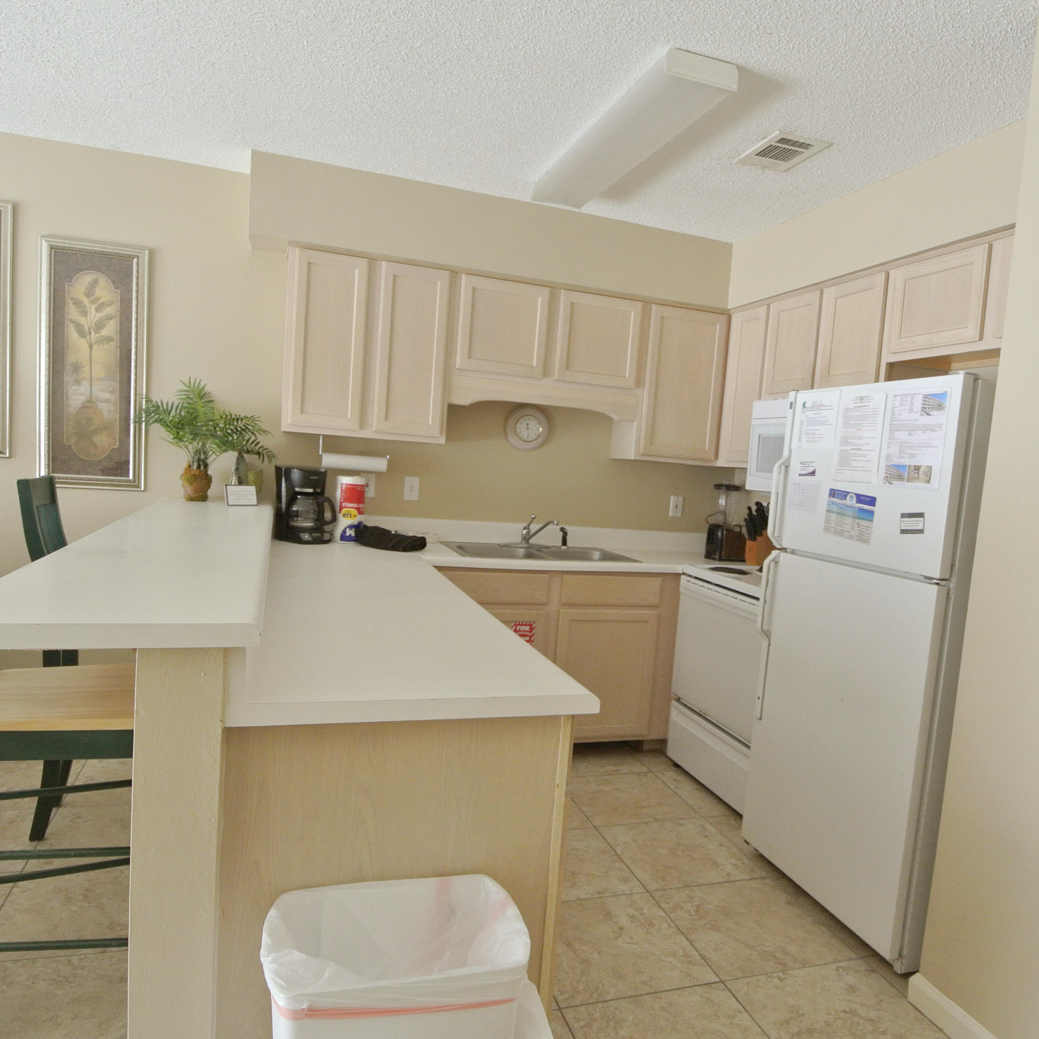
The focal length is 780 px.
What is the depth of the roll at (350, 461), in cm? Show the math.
Edge pixels: (321, 461), (387, 465)
Real size ≈ 29.5 cm
Size in the image = √((387 − 321)² + (465 − 461)²) = 66 px
Depth = focal length × real size / size in the image = 780 × 29.5 / 66 = 348.6 cm
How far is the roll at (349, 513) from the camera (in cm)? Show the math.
Edge pixels: (351, 476), (350, 542)
Real size ≈ 29.4 cm
Size in the image = √((351 − 350)² + (542 − 476)²) = 66 px
Depth = focal length × real size / size in the image = 780 × 29.4 / 66 = 347.5 cm
